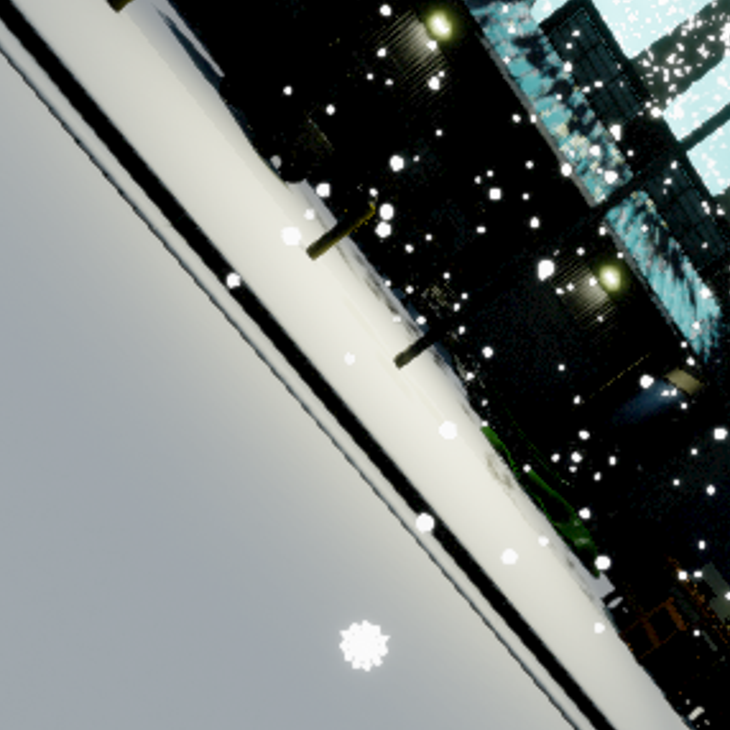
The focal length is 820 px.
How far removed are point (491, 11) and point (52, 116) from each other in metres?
17.4

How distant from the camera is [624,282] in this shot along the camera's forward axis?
27193 mm

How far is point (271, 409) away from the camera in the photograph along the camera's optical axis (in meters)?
6.98

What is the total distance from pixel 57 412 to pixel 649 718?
10198mm

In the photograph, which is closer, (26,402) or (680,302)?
(26,402)

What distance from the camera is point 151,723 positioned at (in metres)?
3.15

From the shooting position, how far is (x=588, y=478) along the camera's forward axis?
24687 mm

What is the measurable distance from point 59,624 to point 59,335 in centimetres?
201

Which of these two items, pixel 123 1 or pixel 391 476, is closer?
pixel 391 476

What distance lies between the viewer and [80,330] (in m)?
5.02

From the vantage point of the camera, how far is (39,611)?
10.3ft

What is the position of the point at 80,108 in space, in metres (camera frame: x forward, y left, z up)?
(7.86, 2.39, 2.17)

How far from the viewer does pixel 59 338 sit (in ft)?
15.6

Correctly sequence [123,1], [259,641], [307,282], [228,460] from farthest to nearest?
[123,1], [307,282], [228,460], [259,641]

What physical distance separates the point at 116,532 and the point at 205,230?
4.58 m

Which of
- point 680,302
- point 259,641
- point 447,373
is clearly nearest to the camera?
point 259,641

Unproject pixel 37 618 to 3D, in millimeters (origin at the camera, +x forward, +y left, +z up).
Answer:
(3090, 1157, -935)

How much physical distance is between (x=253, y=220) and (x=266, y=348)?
3163 millimetres

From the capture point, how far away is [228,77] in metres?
17.5

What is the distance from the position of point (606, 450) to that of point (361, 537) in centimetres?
2076

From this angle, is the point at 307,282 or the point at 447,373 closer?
the point at 307,282

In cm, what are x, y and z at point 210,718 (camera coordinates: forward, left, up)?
(345, 63, -150)

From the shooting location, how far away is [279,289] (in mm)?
9114
